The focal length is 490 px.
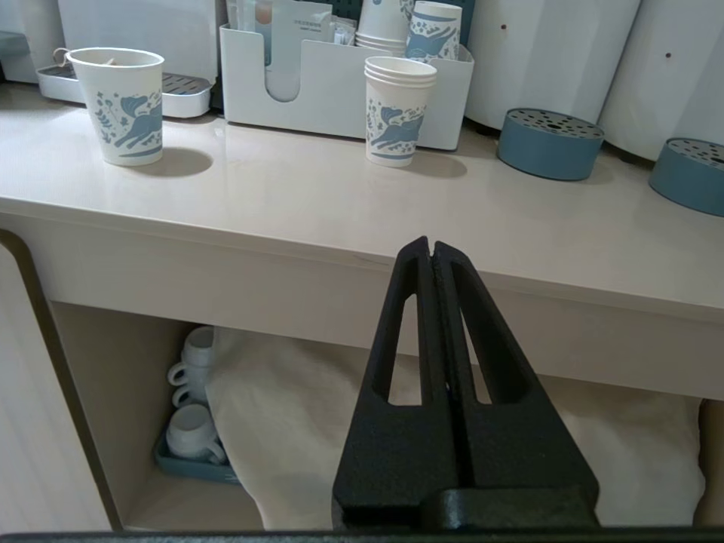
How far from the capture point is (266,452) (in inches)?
26.61

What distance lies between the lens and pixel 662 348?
0.398 metres

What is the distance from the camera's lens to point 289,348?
696mm

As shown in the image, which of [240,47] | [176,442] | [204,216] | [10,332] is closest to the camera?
[204,216]

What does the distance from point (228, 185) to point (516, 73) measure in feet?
1.265

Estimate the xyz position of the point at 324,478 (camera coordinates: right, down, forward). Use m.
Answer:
(-0.050, 0.283, 0.678)

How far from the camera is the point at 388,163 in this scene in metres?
0.532

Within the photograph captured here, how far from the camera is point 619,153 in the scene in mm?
674

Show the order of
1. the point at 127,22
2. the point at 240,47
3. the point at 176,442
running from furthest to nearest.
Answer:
the point at 176,442 → the point at 127,22 → the point at 240,47

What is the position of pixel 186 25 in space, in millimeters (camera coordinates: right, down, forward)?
(-208, -294, 605)

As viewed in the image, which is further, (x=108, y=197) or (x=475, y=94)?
(x=475, y=94)

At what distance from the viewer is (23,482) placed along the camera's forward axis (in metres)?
0.611

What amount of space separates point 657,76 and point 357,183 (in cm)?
40.5

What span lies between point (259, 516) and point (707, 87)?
800mm

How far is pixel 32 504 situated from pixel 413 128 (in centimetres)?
65.2

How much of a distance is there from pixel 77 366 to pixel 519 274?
448mm

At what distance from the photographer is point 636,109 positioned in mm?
614

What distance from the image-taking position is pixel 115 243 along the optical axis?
1.340 ft

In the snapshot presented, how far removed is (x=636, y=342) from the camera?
1.307ft

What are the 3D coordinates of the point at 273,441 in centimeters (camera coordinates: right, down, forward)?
(-11.9, 23.0, 67.6)

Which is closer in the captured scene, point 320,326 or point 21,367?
point 320,326

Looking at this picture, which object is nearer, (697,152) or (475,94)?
(697,152)

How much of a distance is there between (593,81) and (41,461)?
2.628 ft
